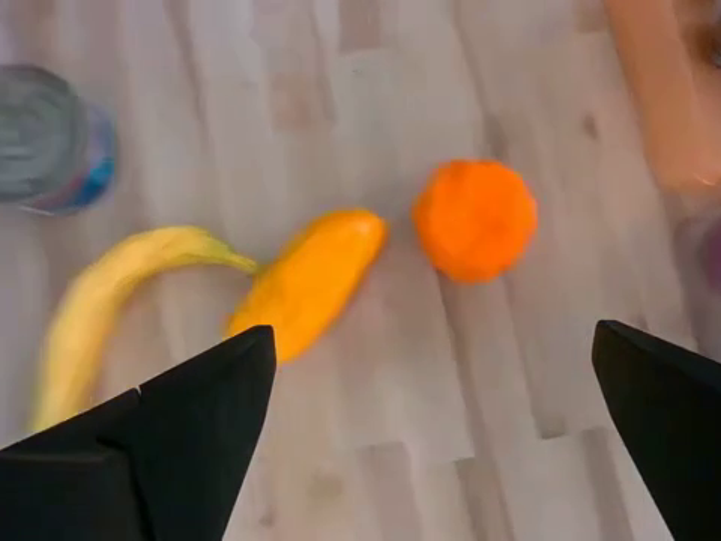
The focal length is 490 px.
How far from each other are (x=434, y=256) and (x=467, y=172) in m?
0.051

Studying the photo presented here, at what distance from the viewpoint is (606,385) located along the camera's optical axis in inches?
3.86

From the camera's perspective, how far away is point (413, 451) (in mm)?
310

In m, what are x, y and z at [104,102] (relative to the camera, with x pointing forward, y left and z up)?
(0.346, 0.174, 0.115)

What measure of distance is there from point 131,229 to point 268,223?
0.090 m

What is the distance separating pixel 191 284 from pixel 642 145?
0.320 m

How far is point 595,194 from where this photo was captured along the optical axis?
0.321 m

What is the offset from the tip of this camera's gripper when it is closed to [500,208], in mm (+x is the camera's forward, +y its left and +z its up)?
(160, -60, 53)

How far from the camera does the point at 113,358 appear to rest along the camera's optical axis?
326mm

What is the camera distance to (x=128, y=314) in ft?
1.079

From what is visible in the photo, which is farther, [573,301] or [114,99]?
[114,99]

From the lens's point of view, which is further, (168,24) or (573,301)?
(168,24)

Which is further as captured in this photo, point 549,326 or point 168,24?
point 168,24

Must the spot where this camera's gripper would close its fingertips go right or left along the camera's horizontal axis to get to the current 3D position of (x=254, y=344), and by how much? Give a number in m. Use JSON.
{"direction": "left", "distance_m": 0.039}

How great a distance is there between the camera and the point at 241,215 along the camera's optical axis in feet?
1.090

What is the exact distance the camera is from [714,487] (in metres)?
0.069

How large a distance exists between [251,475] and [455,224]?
0.660 ft

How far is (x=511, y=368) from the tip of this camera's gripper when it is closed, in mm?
224

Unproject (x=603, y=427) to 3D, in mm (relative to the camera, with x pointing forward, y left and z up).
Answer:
(305, -157, -102)

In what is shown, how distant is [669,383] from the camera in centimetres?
7.8

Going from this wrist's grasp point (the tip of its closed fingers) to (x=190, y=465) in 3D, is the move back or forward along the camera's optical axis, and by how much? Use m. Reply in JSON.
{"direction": "back", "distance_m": 0.035}

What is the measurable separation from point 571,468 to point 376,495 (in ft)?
0.413

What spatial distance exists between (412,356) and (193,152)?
0.201m

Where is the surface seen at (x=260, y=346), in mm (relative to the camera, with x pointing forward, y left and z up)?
(97, 19, -15)

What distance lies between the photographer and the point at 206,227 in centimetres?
33.3
